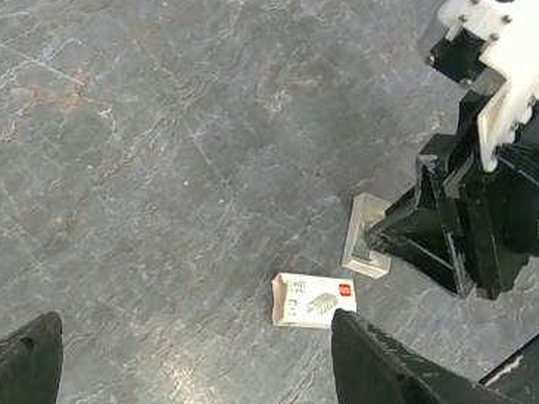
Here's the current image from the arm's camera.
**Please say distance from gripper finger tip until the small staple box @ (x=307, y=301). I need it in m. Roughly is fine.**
roughly 0.23 m

